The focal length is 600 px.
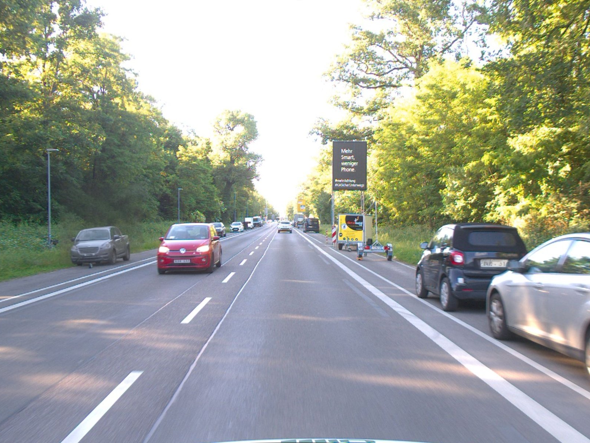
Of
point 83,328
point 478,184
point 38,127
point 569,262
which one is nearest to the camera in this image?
point 569,262

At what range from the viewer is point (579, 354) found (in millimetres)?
6179

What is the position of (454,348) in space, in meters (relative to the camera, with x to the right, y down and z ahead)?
(1.98, 1.50, 7.39)

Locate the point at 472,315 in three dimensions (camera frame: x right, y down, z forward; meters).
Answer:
(3.04, 1.52, 10.19)

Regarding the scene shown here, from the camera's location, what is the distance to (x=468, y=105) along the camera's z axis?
3217 centimetres

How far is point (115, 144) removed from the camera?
51.8 m

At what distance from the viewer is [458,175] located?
32.5 m

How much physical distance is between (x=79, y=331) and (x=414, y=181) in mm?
41635

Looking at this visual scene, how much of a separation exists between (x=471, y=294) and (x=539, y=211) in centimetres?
1545

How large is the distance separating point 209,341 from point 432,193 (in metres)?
32.7

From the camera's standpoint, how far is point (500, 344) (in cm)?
768

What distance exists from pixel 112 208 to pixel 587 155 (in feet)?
73.1

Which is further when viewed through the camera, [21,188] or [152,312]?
[21,188]

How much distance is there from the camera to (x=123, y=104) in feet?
166

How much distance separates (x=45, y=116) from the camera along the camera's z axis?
4176 centimetres

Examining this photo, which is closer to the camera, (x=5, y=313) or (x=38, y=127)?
(x=5, y=313)

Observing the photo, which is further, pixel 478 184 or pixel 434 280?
pixel 478 184

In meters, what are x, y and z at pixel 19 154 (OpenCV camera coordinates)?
(-16.43, -3.78, 35.52)

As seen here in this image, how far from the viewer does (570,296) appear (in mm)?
6214

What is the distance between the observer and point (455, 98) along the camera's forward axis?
35049 mm

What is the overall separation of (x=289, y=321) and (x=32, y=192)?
38.8m

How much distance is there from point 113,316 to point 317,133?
1871 inches

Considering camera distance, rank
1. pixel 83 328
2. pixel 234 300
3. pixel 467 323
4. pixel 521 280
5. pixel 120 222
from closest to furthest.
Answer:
pixel 521 280 → pixel 83 328 → pixel 467 323 → pixel 234 300 → pixel 120 222
